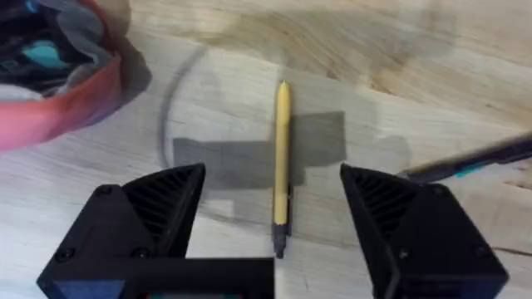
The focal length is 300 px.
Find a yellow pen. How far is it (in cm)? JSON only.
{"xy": [281, 158], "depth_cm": 23.5}
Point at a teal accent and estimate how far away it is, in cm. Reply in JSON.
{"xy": [465, 174], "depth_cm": 24.2}
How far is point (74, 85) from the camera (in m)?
0.16
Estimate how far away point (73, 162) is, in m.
0.24
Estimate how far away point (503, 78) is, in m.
0.23
